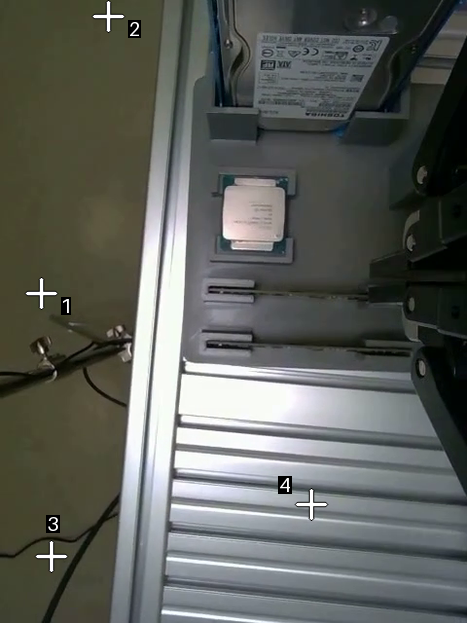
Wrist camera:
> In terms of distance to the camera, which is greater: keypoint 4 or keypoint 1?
Keypoint 1.
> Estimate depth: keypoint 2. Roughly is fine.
1154 millimetres.
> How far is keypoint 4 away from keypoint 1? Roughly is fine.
1114 millimetres.
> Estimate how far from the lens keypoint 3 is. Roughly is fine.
1145 millimetres.
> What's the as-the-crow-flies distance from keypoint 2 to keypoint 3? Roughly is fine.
1649 millimetres.
